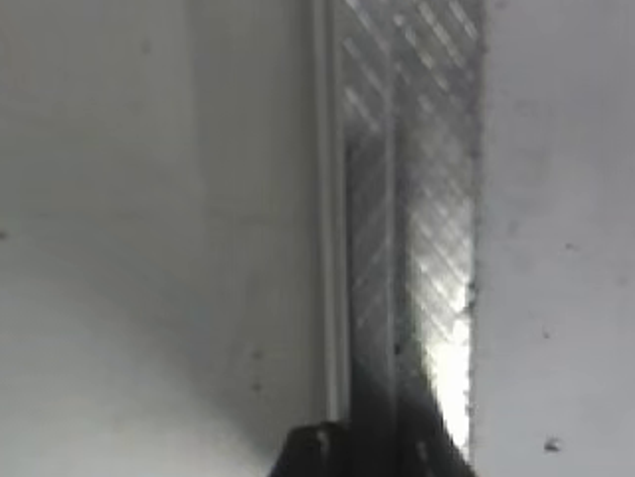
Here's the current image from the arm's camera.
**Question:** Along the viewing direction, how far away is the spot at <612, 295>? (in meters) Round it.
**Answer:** ~0.11 m.

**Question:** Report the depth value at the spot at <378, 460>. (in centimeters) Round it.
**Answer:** ~11 cm.

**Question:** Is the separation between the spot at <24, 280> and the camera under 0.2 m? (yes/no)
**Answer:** Yes.

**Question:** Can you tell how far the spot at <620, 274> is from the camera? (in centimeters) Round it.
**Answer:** ~11 cm.

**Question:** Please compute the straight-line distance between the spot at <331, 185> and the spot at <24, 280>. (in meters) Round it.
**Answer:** ~0.03 m.

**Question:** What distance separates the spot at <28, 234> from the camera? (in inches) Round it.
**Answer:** ~4 in.

